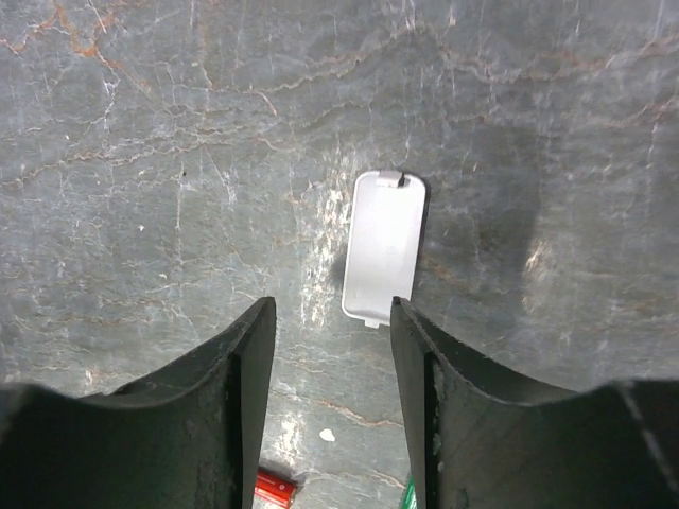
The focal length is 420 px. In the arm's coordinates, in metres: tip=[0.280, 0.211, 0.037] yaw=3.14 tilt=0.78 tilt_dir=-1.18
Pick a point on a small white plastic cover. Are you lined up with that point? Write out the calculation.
Small white plastic cover: at (389, 198)
Going straight down, the gripper lands at: (354, 288)
Error right in the picture ≈ 0.016 m
Error up in the picture ≈ 0.037 m
Picture right, in the arm's axes = (cos(yaw), sin(yaw)) = (cos(3.14), sin(3.14)) = (-1.000, 0.002)
Picture up, in the arm's axes = (-sin(yaw), cos(yaw)) = (-0.002, -1.000)
Move = error right × picture right + error up × picture up = 0.016 × (-1.000, 0.002) + 0.037 × (-0.002, -1.000) = (-0.016, -0.037) m
New position = tip + move = (0.280, 0.211) + (-0.016, -0.037) = (0.264, 0.174) m
Length of the move = √((-0.016)² + (-0.037)²) = 0.040 m
Lined up (within 0.02 m)? 0.040 ≥ 0.02, so no
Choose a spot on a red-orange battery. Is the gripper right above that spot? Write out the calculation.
Red-orange battery: at (272, 488)
Going straight down, the gripper lands at: (354, 288)
Error right in the picture ≈ -0.041 m
Error up in the picture ≈ -0.104 m
Picture right, in the arm's axes = (cos(yaw), sin(yaw)) = (cos(3.14), sin(3.14)) = (-1.000, 0.002)
Picture up, in the arm's axes = (-sin(yaw), cos(yaw)) = (-0.002, -1.000)
Move = error right × picture right + error up × picture up = -0.041 × (-1.000, 0.002) + (-0.104) × (-0.002, -1.000) = (0.041, 0.104) m
New position = tip + move = (0.280, 0.211) + (0.041, 0.104) = (0.321, 0.315) m
Length of the move = √(0.041² + 0.104²) = 0.112 m
Lined up (within 0.02 m)? 0.112 ≥ 0.02, so no
